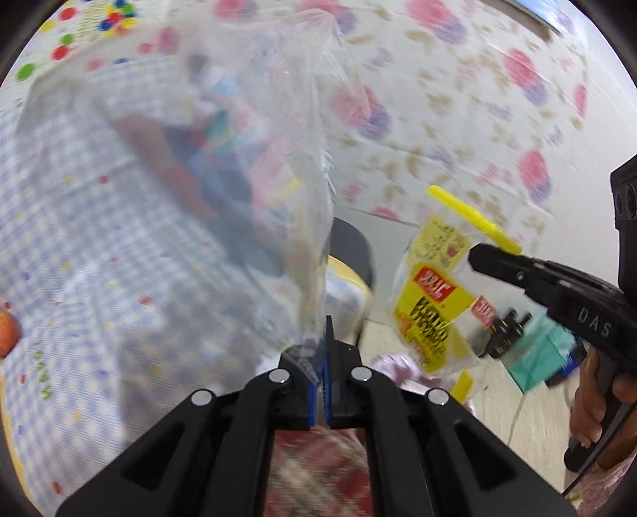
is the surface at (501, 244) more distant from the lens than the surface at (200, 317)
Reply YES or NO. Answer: NO.
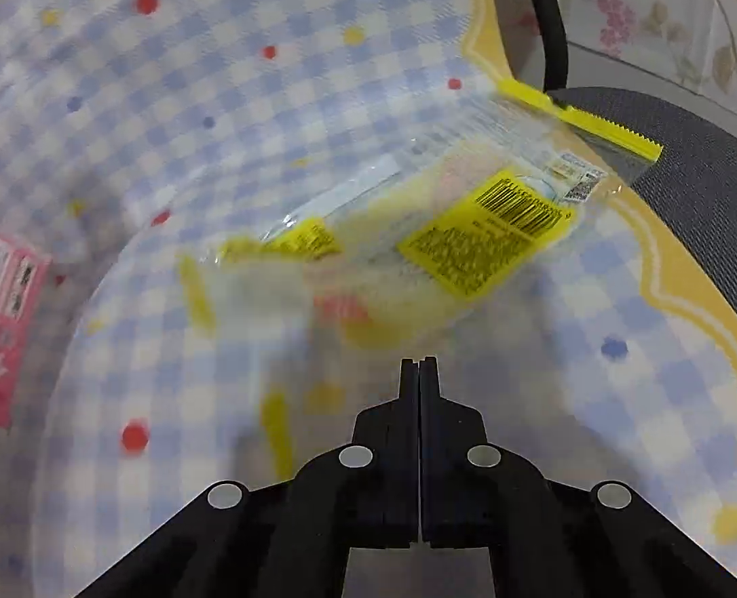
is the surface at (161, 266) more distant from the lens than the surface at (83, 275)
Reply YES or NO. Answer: NO.
